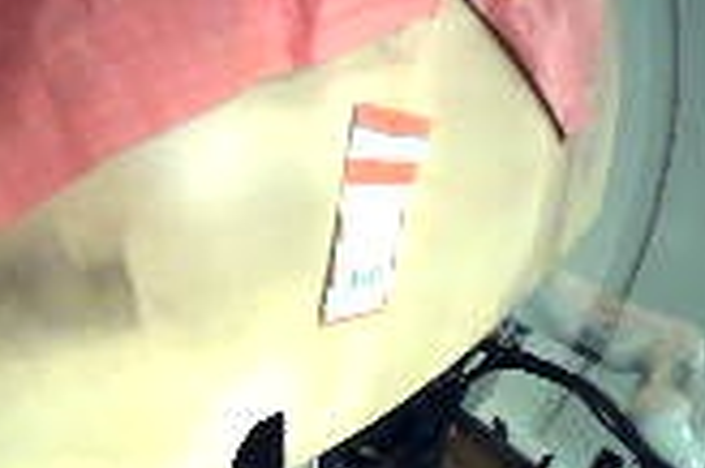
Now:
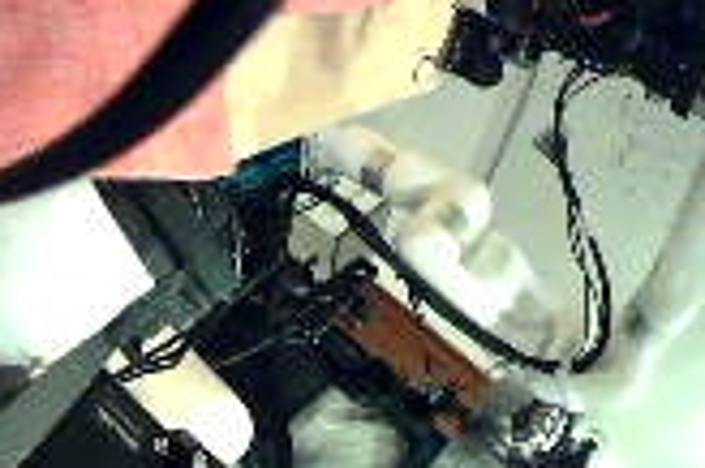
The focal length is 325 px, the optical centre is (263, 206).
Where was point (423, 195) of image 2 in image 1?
[648, 355]
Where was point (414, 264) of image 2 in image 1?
[653, 442]
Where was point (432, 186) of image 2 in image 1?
[656, 342]
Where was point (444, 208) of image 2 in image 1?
[676, 368]
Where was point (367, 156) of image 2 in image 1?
[587, 313]
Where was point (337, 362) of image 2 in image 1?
out of view
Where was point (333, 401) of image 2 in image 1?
out of view
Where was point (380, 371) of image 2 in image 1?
out of view
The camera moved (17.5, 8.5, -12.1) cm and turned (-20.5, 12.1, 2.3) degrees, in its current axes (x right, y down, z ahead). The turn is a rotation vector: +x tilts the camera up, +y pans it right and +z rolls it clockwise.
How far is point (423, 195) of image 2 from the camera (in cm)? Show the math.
Same point in image 1: (648, 355)
Lens distortion: too large to triangulate
Depth ~ 45.1 cm
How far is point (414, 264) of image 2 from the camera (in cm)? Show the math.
Same point in image 1: (653, 442)
Lens distortion: too large to triangulate
Depth ~ 41.4 cm
